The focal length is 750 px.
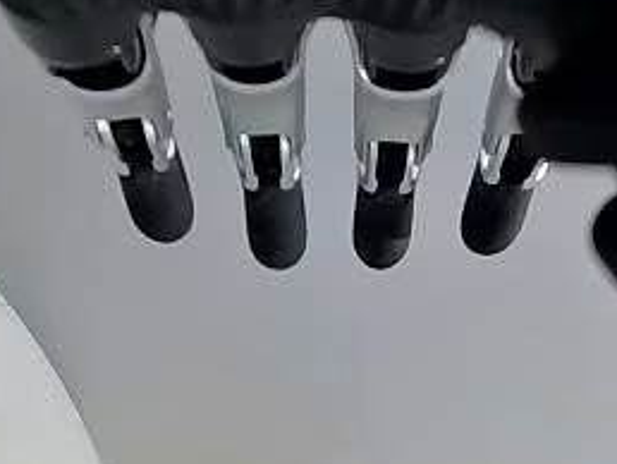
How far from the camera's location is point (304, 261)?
51.3 cm

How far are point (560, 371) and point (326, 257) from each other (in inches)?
7.70

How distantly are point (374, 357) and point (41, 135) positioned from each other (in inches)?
10.18

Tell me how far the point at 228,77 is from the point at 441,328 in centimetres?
42.8

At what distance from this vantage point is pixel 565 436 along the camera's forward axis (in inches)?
21.30

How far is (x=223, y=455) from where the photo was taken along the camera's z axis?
511 mm

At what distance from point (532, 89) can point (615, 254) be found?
0.016 meters

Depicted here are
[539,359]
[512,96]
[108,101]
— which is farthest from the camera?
[539,359]

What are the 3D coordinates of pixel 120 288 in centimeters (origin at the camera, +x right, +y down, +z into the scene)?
(-12.4, 3.8, 50.1)

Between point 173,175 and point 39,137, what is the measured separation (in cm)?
36.0

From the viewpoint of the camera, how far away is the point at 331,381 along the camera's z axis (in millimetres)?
519

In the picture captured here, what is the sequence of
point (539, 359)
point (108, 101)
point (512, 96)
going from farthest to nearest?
point (539, 359) → point (108, 101) → point (512, 96)

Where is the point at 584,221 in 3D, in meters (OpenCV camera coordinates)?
(0.192, -0.006, 0.529)

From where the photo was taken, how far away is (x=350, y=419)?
521 millimetres

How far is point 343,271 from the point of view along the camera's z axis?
51.5 cm

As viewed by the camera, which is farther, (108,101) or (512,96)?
(108,101)

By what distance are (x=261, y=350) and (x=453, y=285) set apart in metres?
0.142

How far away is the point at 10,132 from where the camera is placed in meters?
0.492

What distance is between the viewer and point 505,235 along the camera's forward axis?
0.767 feet

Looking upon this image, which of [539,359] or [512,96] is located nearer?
[512,96]

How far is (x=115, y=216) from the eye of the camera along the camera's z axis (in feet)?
1.637

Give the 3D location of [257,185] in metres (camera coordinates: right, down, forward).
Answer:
(-0.012, -0.010, 0.175)
